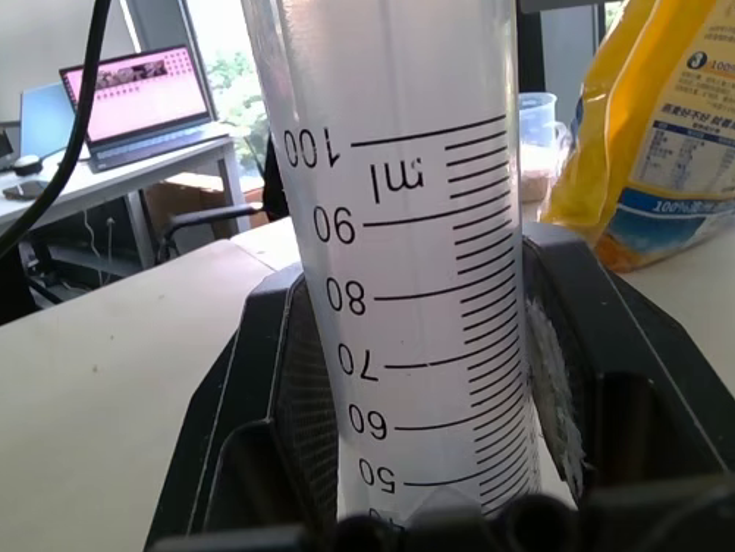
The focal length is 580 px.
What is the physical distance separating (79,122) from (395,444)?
24.6 cm

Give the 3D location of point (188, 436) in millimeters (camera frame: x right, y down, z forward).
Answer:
(-20, 18, 65)

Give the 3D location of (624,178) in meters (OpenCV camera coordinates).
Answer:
(0.162, -0.062, 0.363)

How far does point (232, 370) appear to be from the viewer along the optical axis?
0.07 metres

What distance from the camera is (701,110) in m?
0.33

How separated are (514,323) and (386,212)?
0.03 metres

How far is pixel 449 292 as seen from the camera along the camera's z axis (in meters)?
0.07

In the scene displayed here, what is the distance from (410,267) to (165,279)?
17.93 inches

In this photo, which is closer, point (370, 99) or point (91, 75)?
point (370, 99)

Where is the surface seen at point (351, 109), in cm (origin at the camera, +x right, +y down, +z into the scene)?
(-0.2, -2.0, 6.8)

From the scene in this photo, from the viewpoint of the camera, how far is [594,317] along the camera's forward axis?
67 millimetres

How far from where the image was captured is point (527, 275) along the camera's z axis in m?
0.08

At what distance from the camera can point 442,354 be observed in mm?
78

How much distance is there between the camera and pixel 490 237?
7.5 cm

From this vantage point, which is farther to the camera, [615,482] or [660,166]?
[660,166]

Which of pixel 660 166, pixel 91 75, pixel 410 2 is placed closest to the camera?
pixel 410 2

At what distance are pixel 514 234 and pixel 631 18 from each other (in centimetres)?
32.3

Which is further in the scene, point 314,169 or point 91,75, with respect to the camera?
point 91,75

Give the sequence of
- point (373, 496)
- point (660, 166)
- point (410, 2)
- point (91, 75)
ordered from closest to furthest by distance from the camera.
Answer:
point (410, 2)
point (373, 496)
point (91, 75)
point (660, 166)

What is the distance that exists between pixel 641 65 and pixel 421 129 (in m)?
0.32

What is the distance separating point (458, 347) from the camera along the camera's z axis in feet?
0.26

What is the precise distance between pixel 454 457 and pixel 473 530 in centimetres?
2.4

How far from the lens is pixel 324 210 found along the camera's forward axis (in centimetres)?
7.4
